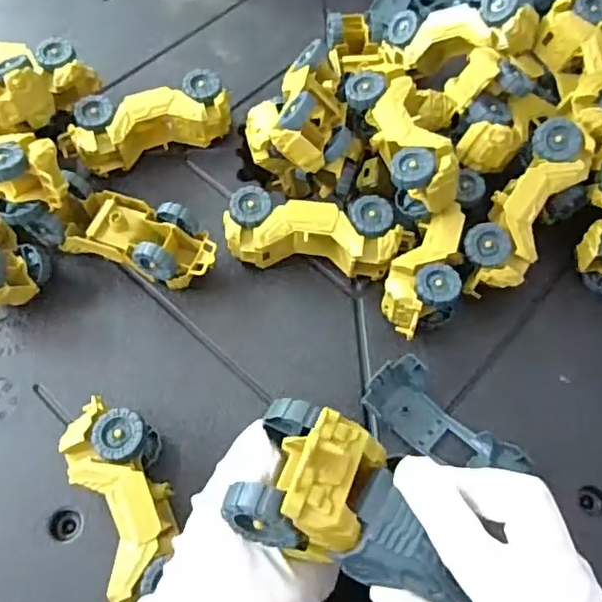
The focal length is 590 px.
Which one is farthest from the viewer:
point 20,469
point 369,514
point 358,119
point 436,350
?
point 358,119

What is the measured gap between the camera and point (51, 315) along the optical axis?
0.539 metres

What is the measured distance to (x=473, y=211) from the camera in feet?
1.834

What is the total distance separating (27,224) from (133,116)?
0.150 metres

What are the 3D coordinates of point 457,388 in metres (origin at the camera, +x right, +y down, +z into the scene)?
(0.139, 0.078, 0.524)

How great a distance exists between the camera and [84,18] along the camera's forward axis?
723 millimetres

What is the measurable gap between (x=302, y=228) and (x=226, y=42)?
323mm

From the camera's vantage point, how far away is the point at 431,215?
0.536m

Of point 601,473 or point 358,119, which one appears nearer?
point 601,473

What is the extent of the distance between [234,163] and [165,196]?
83 mm

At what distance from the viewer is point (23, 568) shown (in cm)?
45.4

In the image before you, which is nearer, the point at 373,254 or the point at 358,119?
the point at 373,254

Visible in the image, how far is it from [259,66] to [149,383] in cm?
40.4

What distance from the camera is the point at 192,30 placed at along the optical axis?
708 mm

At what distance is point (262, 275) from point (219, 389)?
117 millimetres

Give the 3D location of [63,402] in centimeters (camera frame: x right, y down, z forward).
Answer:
(-20.3, 8.7, 50.7)

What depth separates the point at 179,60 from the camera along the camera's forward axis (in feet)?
2.229

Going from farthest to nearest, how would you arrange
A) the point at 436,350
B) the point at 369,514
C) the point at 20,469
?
the point at 436,350 → the point at 20,469 → the point at 369,514

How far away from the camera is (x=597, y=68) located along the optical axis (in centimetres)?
53.9

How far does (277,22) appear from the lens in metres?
0.733

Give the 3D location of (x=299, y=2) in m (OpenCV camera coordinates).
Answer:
(-0.002, -0.388, 0.749)

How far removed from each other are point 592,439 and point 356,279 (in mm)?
248

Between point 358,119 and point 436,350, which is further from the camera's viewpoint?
point 358,119
